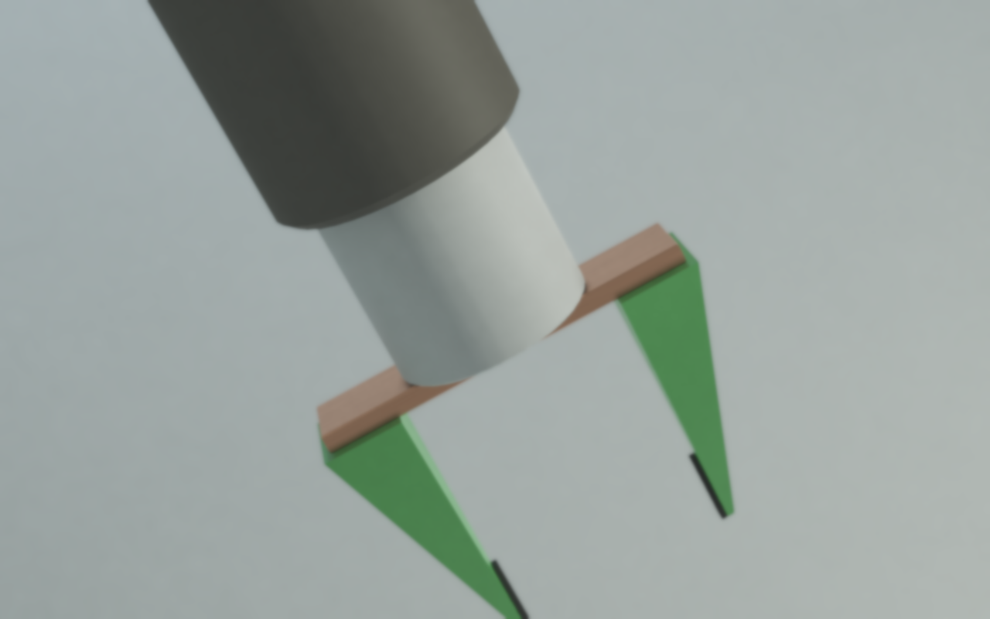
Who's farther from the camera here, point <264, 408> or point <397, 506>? point <264, 408>
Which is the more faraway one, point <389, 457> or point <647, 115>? point <647, 115>
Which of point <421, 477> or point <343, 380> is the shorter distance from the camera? point <421, 477>
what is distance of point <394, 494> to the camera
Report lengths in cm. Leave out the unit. 51.2
